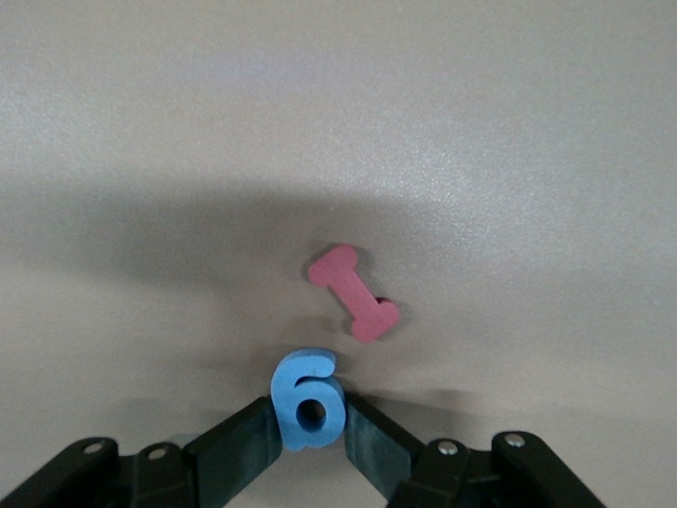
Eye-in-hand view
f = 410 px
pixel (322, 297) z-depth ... 0.14 m
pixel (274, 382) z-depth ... 0.13 m
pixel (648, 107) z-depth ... 0.13 m
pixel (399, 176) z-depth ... 0.14 m
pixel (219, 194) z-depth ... 0.14 m
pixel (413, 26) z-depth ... 0.13 m
